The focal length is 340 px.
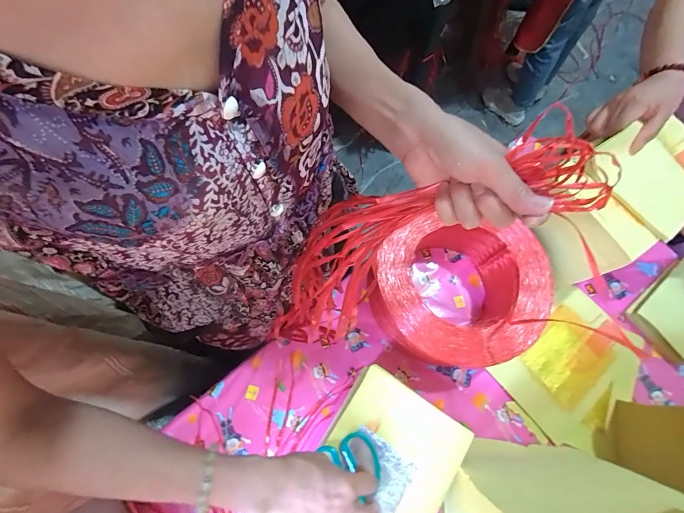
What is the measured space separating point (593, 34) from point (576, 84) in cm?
35.3

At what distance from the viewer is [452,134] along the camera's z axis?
26.1 cm

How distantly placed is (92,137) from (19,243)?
9.1 cm

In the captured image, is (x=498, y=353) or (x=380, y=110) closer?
(x=380, y=110)

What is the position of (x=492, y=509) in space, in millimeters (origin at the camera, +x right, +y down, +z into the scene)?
(150, 252, 338)

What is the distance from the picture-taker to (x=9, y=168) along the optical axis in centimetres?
15.7

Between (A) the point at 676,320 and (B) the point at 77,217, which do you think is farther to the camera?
(A) the point at 676,320

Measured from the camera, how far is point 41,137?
0.507ft

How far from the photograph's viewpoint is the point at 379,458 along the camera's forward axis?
1.459ft

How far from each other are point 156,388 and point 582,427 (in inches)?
27.28

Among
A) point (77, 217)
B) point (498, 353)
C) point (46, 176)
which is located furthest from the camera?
point (498, 353)

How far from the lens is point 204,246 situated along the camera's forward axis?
0.254 metres

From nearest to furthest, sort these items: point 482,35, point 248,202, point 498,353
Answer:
point 248,202 → point 498,353 → point 482,35

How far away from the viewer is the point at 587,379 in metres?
0.575

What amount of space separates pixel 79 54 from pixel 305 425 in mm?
537

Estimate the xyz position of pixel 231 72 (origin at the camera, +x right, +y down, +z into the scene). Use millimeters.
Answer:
(-62, -104, 191)

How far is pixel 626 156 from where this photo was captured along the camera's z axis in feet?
1.603

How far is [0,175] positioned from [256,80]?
13.4cm

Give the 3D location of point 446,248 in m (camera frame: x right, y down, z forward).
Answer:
(0.198, -0.015, 0.642)

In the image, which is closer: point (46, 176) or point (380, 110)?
point (46, 176)

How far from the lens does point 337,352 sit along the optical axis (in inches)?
22.70

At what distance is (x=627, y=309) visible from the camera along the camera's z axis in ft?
2.006

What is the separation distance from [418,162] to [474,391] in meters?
0.450
